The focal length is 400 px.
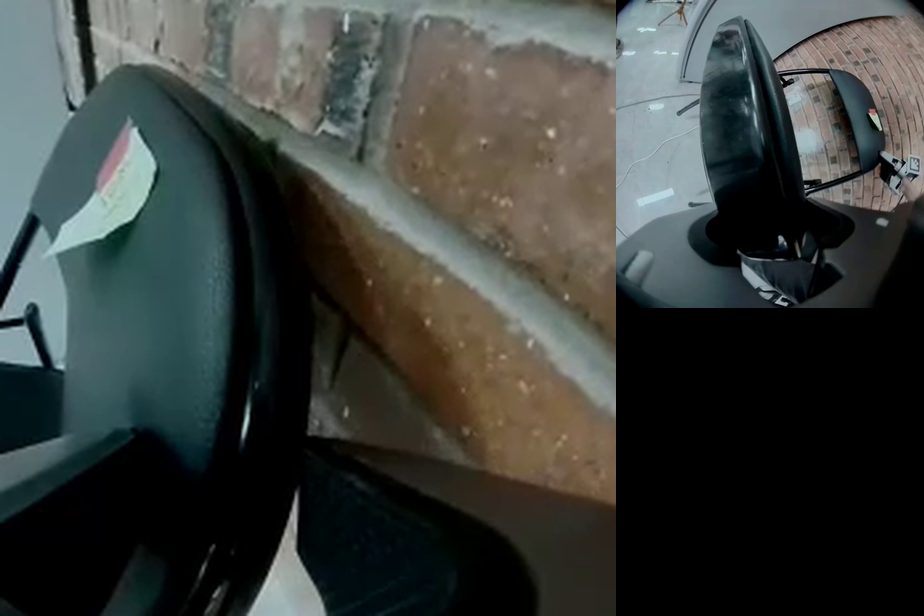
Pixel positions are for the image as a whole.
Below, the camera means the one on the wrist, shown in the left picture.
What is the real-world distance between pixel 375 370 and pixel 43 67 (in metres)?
0.720

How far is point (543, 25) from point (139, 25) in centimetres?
35.4

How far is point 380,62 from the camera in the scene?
0.101m

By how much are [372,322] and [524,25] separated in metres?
0.102

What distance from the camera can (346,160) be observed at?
13.0 centimetres

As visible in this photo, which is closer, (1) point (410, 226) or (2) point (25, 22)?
(1) point (410, 226)

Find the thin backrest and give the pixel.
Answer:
(187, 341)

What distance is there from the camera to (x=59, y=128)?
0.591m

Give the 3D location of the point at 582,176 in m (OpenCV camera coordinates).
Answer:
(0.055, -0.023, 0.072)

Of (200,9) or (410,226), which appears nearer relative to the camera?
(410,226)

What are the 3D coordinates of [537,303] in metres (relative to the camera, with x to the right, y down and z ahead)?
(0.053, 0.000, 0.091)

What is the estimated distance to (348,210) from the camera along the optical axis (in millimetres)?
138

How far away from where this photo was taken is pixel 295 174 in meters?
0.158

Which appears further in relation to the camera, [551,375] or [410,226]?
[410,226]

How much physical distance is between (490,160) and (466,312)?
0.133 feet

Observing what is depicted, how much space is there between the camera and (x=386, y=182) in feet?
0.390

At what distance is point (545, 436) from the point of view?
0.098 meters

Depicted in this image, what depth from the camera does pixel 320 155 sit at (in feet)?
0.463
